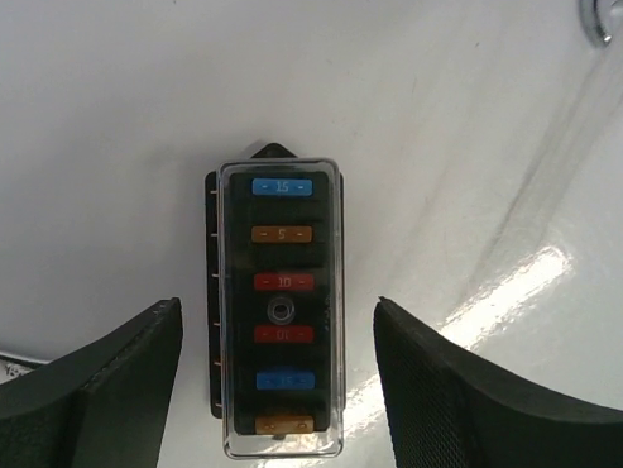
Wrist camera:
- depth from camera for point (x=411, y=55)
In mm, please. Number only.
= 202
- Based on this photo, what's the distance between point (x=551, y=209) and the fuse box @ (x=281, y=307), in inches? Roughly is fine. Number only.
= 5
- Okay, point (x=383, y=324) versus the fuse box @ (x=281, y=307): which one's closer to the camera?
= point (x=383, y=324)
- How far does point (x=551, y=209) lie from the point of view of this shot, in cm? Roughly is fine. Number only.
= 21
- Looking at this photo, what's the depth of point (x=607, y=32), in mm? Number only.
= 214
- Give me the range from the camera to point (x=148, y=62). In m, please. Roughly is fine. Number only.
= 0.19
